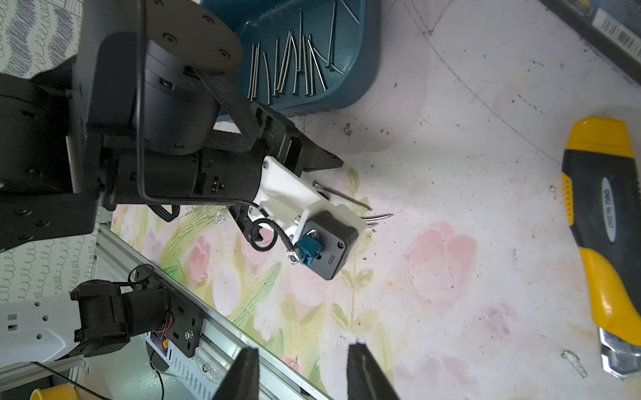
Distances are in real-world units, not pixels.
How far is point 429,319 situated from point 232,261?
0.862 ft

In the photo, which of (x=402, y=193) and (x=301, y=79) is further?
(x=301, y=79)

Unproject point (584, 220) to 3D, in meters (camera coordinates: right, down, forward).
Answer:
(0.173, 0.013, 0.207)

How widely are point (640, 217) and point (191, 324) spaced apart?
491mm

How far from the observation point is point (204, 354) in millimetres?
427

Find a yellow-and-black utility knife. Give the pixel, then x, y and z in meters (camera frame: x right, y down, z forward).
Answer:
(604, 234), at (0.180, 0.020, 0.201)

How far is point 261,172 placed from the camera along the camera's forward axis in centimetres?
23.3

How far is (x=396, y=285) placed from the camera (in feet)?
0.947

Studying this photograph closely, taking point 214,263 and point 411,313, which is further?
point 214,263

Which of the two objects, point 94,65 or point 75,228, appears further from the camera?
point 75,228

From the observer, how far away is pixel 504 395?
0.242 metres

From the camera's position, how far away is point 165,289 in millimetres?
469

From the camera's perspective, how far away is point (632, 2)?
6.29 inches

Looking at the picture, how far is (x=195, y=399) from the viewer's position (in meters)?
0.431

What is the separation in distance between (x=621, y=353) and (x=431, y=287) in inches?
4.63

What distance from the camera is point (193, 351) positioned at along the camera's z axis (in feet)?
1.421

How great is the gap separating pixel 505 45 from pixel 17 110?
0.335 m

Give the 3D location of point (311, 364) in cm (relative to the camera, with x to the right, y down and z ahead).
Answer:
(-1.2, 17.4, 33.4)
